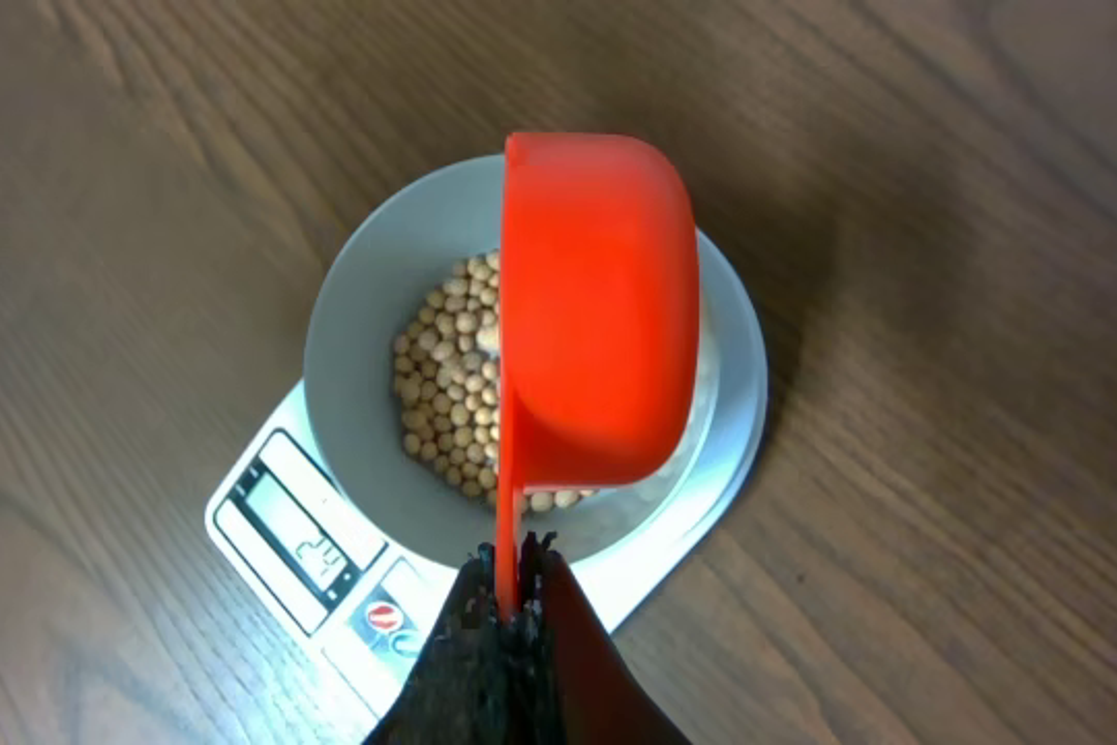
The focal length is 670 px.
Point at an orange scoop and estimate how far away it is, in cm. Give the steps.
Position in the image: (598, 245)
Opposite edges: (502, 376), (693, 380)
Span in pixels = √((693 - 502)² + (380 - 376)²) = 191 px
Actual span ≈ 2.6 cm
Distance = focal length × actual span / span in pixels = 670 × 2.6 / 191 = 9.1 cm
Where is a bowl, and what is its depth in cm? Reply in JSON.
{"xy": [433, 226], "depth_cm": 21.5}
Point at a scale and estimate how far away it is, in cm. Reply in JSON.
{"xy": [350, 592], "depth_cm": 26.2}
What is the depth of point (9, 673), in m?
0.32
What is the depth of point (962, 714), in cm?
22.1
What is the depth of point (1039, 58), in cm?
23.6
